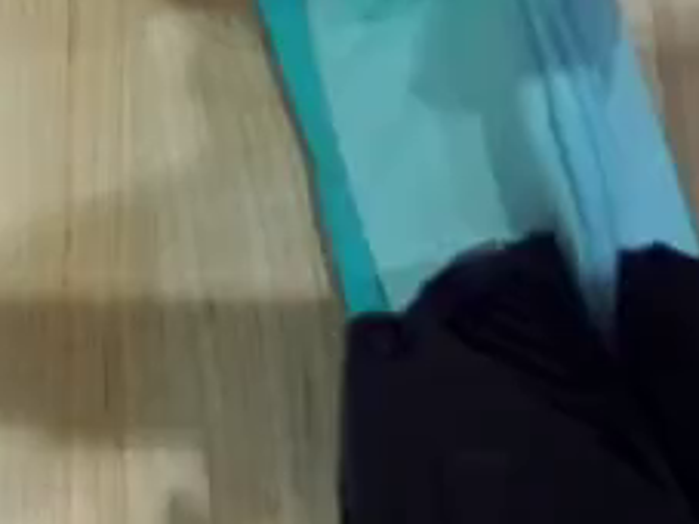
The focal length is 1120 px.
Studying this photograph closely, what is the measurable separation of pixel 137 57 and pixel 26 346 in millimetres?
79

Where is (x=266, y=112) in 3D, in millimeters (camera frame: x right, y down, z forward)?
(-22, -39, 289)

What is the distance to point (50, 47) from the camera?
0.287 m

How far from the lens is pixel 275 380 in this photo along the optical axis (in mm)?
280

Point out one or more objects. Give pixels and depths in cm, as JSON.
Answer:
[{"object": "bag", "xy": [472, 53], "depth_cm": 21.8}]

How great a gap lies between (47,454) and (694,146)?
18.4cm

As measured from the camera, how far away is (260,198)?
28.6 centimetres

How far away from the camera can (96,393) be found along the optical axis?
27.5 centimetres

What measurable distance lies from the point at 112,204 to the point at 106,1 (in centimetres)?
5.5

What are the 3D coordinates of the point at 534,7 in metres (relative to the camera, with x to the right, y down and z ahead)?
(0.035, -0.048, 0.209)

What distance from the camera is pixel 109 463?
0.896 ft

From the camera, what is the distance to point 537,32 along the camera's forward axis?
209mm

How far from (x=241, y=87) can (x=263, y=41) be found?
14 millimetres

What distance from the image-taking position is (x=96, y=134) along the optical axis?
28.4 centimetres

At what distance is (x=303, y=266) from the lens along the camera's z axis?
0.933 ft
